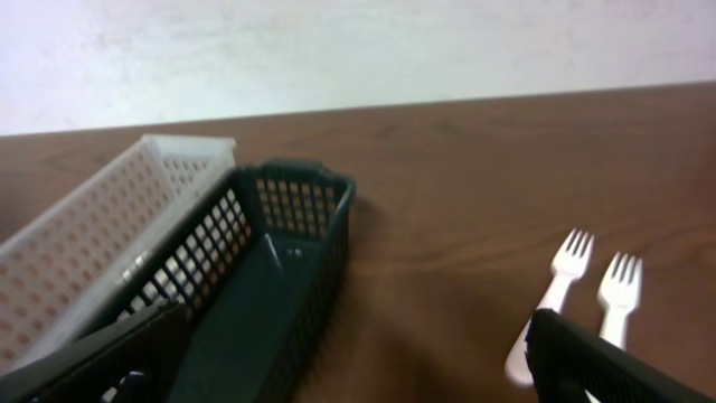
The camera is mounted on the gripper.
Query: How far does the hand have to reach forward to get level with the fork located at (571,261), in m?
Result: about 0.201 m
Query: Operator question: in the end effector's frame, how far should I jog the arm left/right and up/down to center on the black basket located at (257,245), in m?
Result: left 0.103 m, down 0.129 m
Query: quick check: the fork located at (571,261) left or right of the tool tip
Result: right
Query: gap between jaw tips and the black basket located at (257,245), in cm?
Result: about 30.1 cm
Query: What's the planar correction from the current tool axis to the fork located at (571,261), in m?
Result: right 0.193 m, down 0.113 m
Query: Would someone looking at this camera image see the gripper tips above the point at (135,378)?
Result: yes
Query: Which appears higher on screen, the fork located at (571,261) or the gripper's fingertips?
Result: the fork located at (571,261)
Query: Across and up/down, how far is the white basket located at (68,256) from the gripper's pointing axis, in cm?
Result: left 26.3 cm, down 11.3 cm
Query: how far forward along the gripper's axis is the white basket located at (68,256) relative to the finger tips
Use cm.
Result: about 20.4 cm
